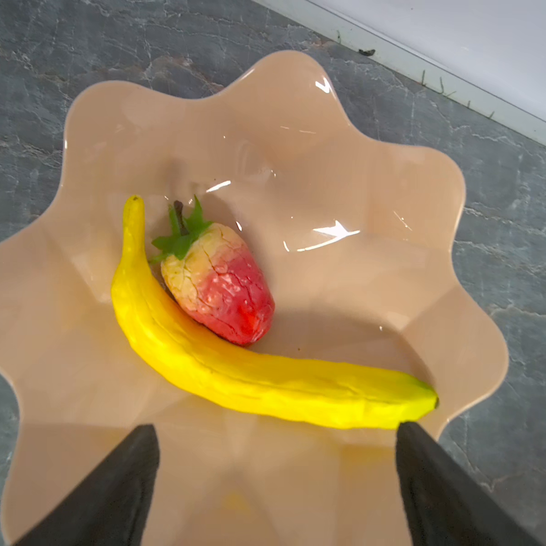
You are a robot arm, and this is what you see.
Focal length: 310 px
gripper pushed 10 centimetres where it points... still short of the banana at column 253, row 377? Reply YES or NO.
NO.
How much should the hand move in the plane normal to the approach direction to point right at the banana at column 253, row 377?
Left by 0.7 centimetres / down by 4.1 centimetres.
